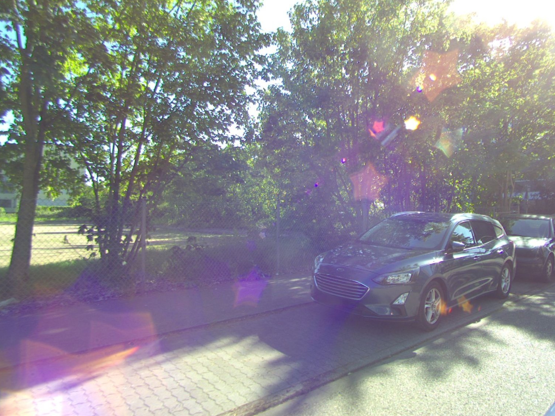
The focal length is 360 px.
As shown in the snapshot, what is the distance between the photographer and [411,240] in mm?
5300

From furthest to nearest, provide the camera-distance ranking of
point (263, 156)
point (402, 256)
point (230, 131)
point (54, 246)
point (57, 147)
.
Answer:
point (54, 246)
point (263, 156)
point (230, 131)
point (57, 147)
point (402, 256)

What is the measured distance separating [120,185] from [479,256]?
277 inches

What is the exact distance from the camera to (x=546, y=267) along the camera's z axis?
301 inches

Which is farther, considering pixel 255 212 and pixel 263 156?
pixel 255 212

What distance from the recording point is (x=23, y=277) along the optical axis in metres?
5.71

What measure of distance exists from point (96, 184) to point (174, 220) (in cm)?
3338

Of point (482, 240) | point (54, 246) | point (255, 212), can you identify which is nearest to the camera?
point (482, 240)

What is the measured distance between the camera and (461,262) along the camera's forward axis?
506cm

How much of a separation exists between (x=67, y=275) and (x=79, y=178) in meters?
2.52

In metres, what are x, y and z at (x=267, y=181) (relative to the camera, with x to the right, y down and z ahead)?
(-0.79, -2.08, 29.62)

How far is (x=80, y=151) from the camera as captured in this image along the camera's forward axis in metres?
7.34

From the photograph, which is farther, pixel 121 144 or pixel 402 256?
pixel 121 144

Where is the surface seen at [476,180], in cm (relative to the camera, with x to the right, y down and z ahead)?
(916, -122, 1657)

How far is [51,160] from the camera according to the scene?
8142mm

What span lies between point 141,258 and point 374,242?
4.72 m

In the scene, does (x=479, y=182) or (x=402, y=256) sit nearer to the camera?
(x=402, y=256)

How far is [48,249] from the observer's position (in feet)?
47.8

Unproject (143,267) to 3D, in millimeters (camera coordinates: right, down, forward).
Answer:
(-2285, 977, 6266)

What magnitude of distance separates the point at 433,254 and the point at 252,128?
5684 millimetres

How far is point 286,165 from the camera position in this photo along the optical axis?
10.9 m

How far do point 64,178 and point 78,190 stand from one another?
0.47 m

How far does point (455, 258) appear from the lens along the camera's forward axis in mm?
5032
